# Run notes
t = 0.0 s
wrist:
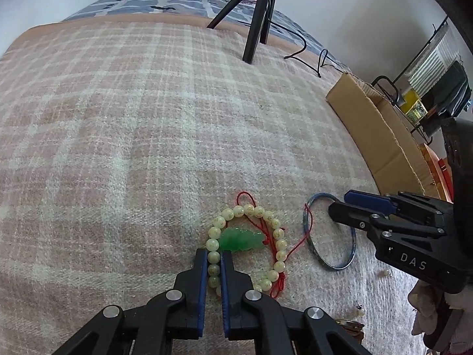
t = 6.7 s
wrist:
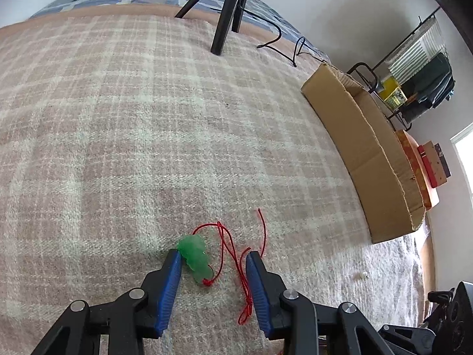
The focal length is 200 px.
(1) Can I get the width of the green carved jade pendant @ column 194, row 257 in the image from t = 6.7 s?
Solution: 0.5 in
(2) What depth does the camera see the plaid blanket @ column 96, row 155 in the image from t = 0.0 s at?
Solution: 4.9 in
